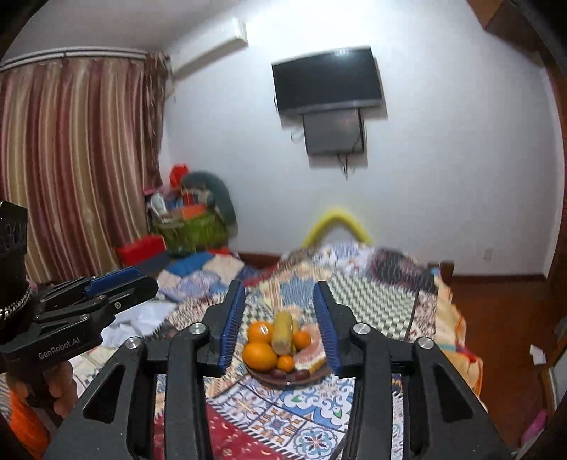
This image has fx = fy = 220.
Please report the distance between the lens and the patchwork-quilted bed near (383, 297). (in cm) Number only. Answer: 52.5
Is the spot at (312, 326) further back in the scene than the spot at (253, 312)? Yes or no? Answer: No.
depth check: the cut pomelo wedge near (310, 352) beyond the dark round plate near (321, 374)? Yes or no? Answer: Yes.
Depth reading at the yellow corn cob near (282, 333) (cm)? Number only. Answer: 37.3
Need the closer of the spot at (431, 301) and the spot at (106, 201) to the camera. Answer: spot at (431, 301)
How far off is the spot at (419, 110) from whoever took this picture (cm)? Number only. Answer: 101.8
Give me the depth of the spot at (252, 77). (in cm) Number only. Answer: 141.0
